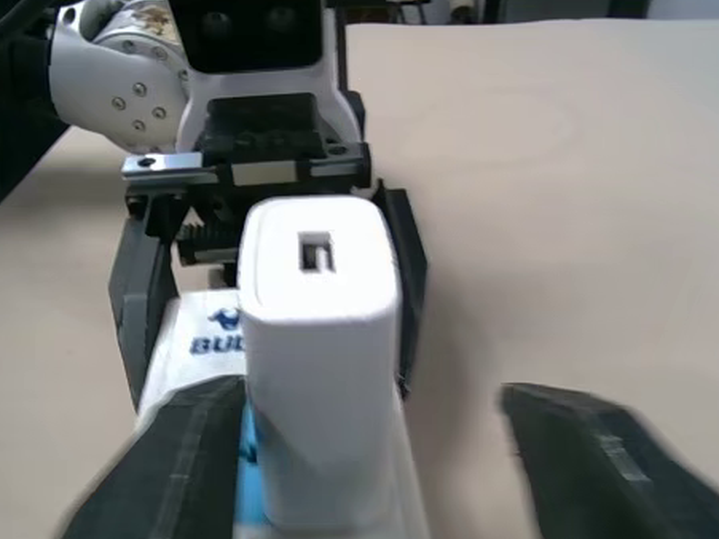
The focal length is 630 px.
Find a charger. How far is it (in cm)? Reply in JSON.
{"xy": [311, 334], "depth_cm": 9.6}
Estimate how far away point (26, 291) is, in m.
0.242
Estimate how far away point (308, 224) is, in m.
0.120
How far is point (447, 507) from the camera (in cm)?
15.7
